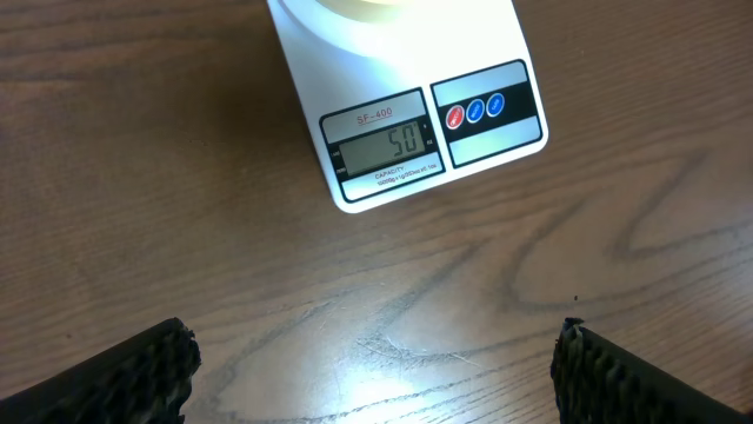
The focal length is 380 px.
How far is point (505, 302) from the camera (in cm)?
26.5
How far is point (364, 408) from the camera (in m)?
0.249
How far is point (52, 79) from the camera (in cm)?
22.7
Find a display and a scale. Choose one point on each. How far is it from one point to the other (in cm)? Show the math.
Display: at (393, 145), depth ≈ 23.8 cm
Scale: at (414, 80), depth ≈ 23.7 cm
Difference in the image plane ≈ 4.2 cm
Depth difference = 23.8 - 23.7 = 0.1 cm
Total distance = √(difference in the image plane² + depth difference²) = √(4.2² + 0.1²) = 4.2 cm
